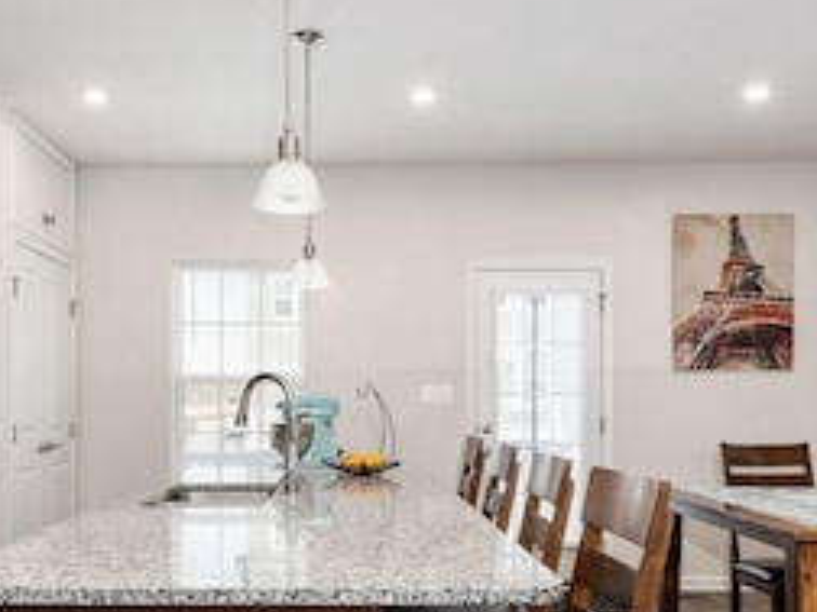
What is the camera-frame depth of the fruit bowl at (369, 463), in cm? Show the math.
Edge pixels: (330, 463), (399, 465)
Actual size parallel to the image plane ≈ 25.4 cm
Apparent size = √((399 - 330)² + (465 - 463)²) = 69 px
Focal length ≈ 940 px
Distance = focal length × actual size / apparent size = 940 × 25.4 / 69 = 346.0 cm
